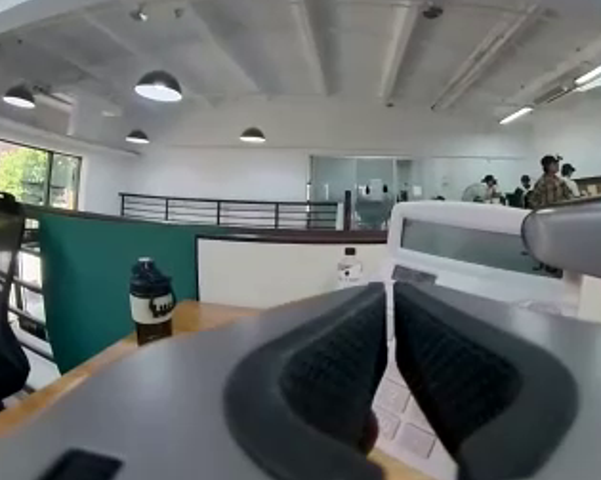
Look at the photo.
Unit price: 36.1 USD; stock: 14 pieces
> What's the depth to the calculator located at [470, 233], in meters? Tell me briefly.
The calculator located at [470, 233] sits about 0.13m away.
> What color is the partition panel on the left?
Dark green
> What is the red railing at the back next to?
The railing is black, not red; it's near a glass-walled area.
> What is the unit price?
36.1 USD
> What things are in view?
A calculator, a dark bottle with a light band, a clear bottle, a wooden desk, partitions, a railing, hanging lamps, a window and several people are in view, along with the gripper.
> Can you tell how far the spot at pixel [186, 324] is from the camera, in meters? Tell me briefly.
It's roughly 0.81m from the lens.
